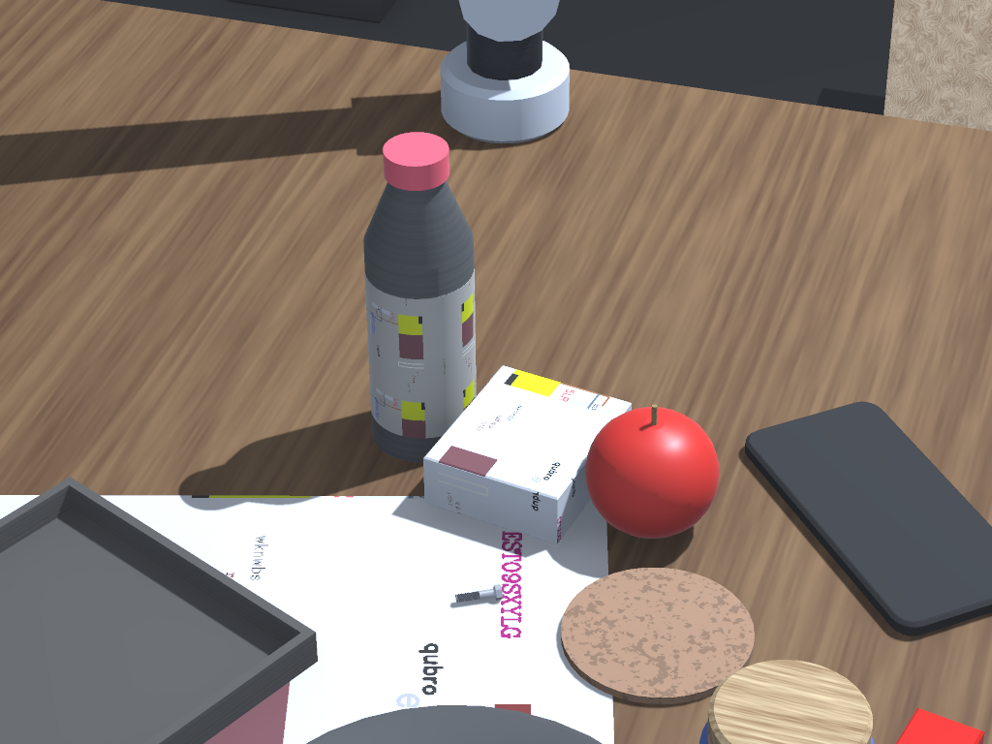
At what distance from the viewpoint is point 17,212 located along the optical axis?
1422 mm

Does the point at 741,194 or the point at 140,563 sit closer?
the point at 140,563

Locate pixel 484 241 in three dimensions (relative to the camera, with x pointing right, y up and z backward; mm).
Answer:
(-6, 71, -1395)

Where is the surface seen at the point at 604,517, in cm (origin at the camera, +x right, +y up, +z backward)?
(5.0, -6.7, -118.1)

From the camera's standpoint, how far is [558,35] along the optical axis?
347.0 cm

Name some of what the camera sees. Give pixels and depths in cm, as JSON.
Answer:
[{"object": "coaster", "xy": [657, 635], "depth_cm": 113.2}, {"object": "box", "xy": [519, 453], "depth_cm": 119.8}]

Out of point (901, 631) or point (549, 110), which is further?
point (549, 110)

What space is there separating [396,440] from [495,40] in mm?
304

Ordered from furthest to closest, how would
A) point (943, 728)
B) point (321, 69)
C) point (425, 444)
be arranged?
1. point (321, 69)
2. point (425, 444)
3. point (943, 728)

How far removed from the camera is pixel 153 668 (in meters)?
1.118

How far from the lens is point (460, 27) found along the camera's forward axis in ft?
11.448

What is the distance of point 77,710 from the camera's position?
1098 millimetres

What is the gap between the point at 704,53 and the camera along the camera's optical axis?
342.6 cm

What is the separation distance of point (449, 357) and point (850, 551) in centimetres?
20.7

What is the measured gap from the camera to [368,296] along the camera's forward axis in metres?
1.201

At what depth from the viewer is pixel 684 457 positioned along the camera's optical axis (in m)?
1.159

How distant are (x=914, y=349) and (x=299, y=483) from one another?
0.326 meters

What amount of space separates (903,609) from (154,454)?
1.210 feet
